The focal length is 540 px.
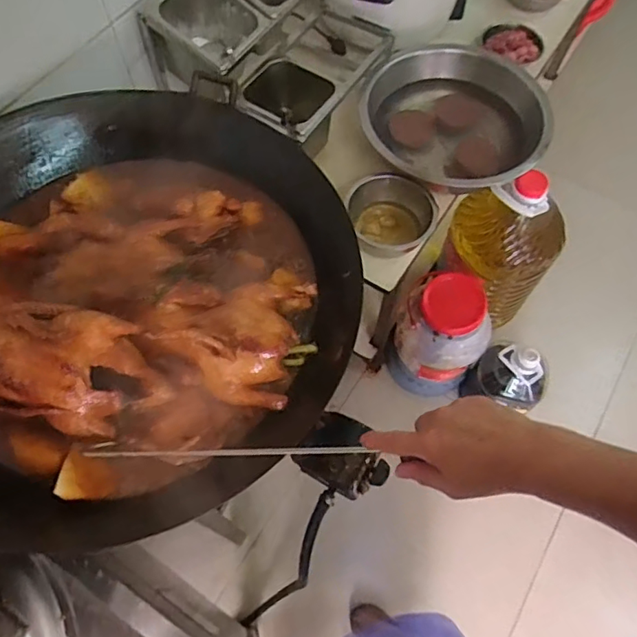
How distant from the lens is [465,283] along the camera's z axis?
1.21 m

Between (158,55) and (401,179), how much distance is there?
55.6 cm

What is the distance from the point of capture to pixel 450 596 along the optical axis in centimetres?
133.6

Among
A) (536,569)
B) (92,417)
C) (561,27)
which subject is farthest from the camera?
(561,27)

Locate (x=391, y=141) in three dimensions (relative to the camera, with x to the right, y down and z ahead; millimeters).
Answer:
(164, -401, 1213)

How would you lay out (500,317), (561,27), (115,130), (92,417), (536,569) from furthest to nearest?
(500,317) → (561,27) → (536,569) → (115,130) → (92,417)

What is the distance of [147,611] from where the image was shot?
633 millimetres

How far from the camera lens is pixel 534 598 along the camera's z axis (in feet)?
4.18

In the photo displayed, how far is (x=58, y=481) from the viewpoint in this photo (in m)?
0.60

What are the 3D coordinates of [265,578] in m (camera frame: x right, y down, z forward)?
(-0.127, 0.628, 1.292)

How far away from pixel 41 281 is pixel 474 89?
950 mm

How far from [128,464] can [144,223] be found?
34.1 centimetres

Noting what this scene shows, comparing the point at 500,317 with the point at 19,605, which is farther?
the point at 500,317

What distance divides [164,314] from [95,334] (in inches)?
3.92

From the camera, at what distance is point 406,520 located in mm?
1360

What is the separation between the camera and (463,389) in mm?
1531

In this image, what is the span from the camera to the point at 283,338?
2.203 ft

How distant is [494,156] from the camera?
1213 millimetres

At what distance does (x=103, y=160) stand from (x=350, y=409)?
3.209ft

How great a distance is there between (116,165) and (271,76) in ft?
1.47

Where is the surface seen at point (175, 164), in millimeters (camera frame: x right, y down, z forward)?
(-219, -236, 823)

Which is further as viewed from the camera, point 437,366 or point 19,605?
point 437,366

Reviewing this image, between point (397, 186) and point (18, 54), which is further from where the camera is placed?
point (397, 186)
